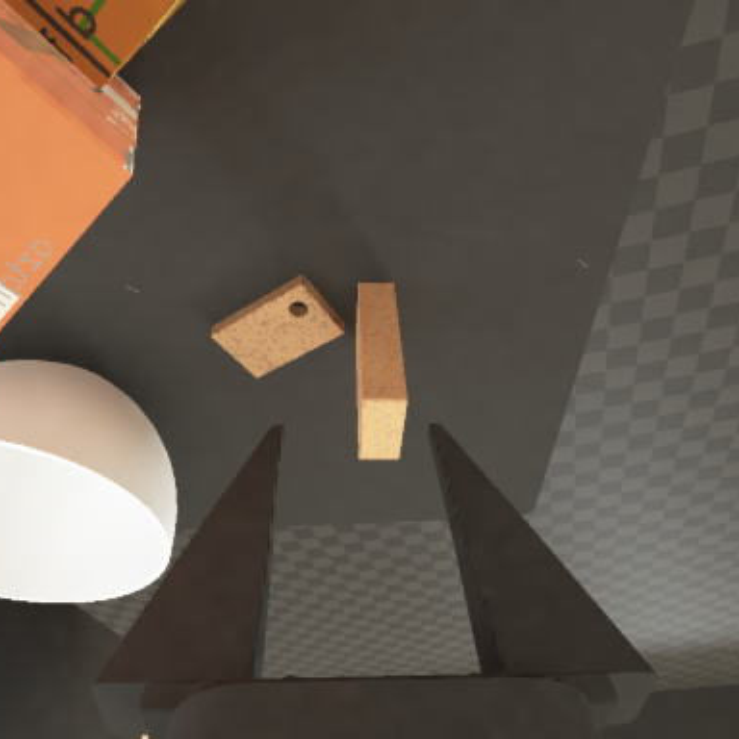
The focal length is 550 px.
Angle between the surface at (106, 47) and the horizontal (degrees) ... 0
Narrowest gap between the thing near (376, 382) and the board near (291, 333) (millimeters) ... 6
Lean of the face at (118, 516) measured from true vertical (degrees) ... 27
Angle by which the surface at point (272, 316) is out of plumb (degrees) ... 89
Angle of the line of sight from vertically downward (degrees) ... 44
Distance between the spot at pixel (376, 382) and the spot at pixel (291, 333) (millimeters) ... 80
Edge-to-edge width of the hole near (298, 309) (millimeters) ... 10
